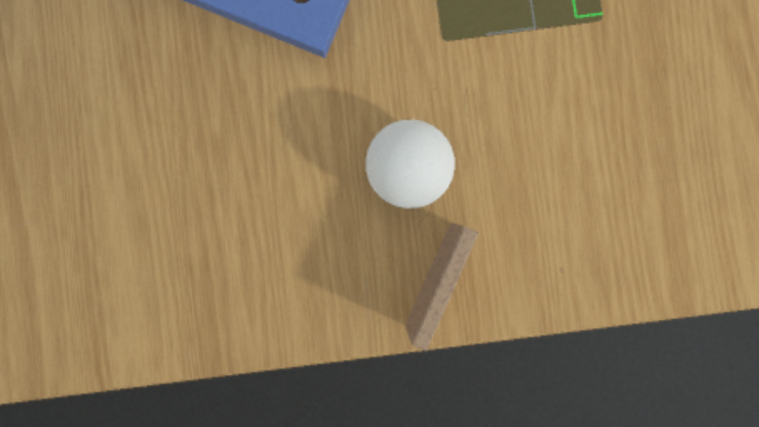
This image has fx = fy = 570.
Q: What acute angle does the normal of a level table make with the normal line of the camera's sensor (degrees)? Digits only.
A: 2
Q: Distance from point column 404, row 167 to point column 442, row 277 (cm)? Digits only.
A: 5
